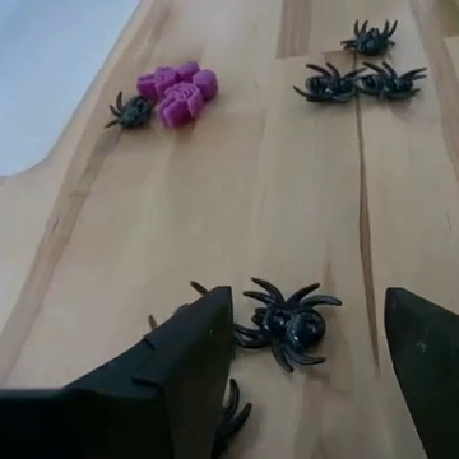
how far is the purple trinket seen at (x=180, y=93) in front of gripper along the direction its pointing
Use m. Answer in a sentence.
Moving straight along its axis, the tool tip reaches the level of the purple trinket seen at (x=180, y=93) after 0.11 m.
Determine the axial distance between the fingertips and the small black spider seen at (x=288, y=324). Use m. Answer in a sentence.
The forward offset of the small black spider seen at (x=288, y=324) from the gripper's fingertips along the gripper's axis is 0.01 m.
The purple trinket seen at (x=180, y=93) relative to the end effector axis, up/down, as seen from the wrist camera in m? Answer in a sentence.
Measured in the wrist cam image, the purple trinket seen at (x=180, y=93)'s vertical distance from the end effector's aim line is 0.05 m up.
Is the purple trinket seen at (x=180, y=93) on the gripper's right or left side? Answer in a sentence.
Relative to the gripper, the purple trinket seen at (x=180, y=93) is on the left.
